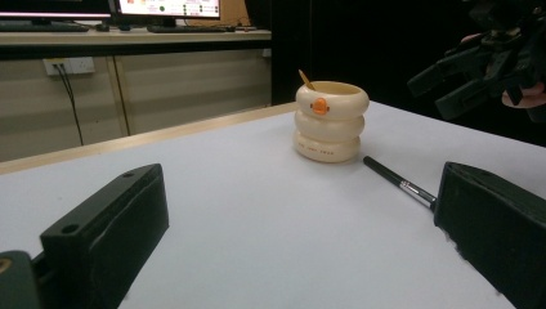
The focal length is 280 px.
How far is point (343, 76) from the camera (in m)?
1.402
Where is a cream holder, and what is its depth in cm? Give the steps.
Position in the image: (329, 119)
Edges: (295, 118), (363, 124)
Apparent size = √((363 − 295)² + (124 − 118)²) = 68 px
Actual size ≈ 9.5 cm
Depth = focal length × actual size ÷ apparent size = 280 × 9.5 ÷ 68 = 39.1 cm
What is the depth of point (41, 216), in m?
0.274
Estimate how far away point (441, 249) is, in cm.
26.0
